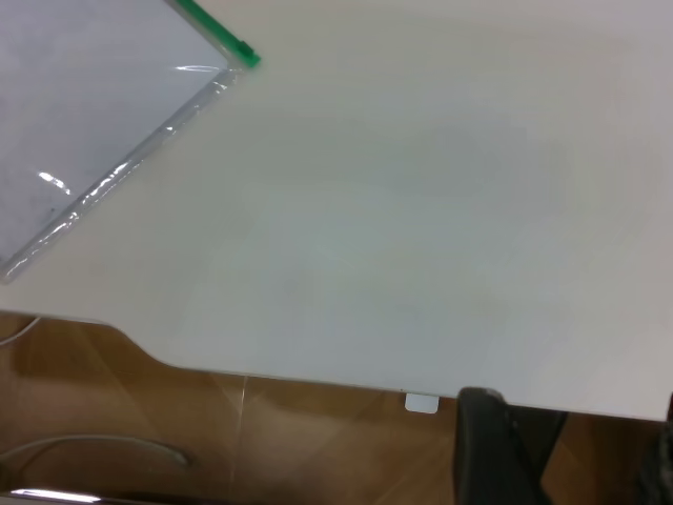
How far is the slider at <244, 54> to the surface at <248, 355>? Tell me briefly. Looks like 0.219 m.
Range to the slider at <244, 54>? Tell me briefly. I'd estimate 0.471 m.
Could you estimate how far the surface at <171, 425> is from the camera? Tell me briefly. Maybe 1.243 m.
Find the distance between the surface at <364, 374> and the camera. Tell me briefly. I'd say 0.425 m.
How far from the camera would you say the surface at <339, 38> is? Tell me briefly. Depth: 0.474 m.
